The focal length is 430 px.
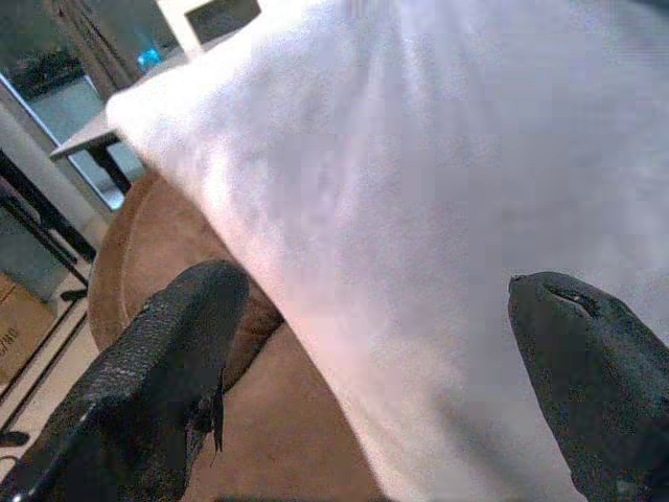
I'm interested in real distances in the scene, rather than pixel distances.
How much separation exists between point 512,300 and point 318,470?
1.606 feet

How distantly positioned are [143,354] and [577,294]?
0.257 ft

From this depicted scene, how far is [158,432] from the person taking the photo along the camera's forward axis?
65 mm

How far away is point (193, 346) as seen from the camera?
73 mm

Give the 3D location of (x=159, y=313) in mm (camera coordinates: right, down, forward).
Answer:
(-31, 11, 73)

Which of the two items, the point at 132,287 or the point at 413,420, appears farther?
the point at 132,287

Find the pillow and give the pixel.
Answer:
(418, 229)

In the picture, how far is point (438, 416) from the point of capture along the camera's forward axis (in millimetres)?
185

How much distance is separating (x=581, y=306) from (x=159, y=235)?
2.164 ft

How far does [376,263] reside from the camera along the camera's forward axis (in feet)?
0.62

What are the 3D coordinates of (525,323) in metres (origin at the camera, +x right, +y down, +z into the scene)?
(0.042, 0.016, 0.097)

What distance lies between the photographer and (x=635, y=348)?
6.7 cm

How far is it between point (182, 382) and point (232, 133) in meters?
0.15

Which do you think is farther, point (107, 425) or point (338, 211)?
point (338, 211)

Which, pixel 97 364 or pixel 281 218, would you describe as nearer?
pixel 97 364

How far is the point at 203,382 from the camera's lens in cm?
7.7

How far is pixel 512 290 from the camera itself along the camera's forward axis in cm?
10.5

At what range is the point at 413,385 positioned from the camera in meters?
0.19
